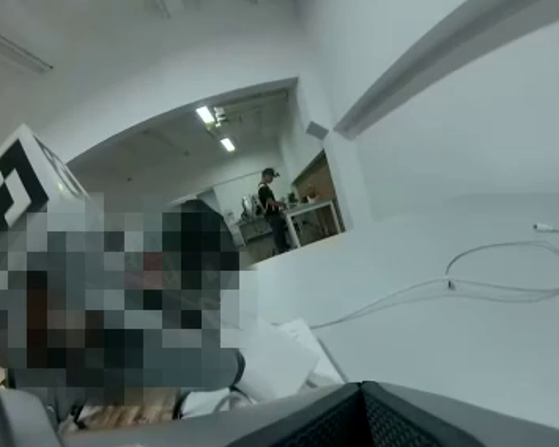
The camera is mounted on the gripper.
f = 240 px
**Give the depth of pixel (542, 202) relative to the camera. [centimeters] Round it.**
Pixel (542, 202) sits about 39 cm away.

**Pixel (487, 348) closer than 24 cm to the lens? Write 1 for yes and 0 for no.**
1

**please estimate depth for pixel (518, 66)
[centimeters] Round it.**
About 51 cm.

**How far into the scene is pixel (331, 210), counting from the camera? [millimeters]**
3956 mm, roughly.

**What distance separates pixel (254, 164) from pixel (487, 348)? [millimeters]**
My estimate is 5418 mm.

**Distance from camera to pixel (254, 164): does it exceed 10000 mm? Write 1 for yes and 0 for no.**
0

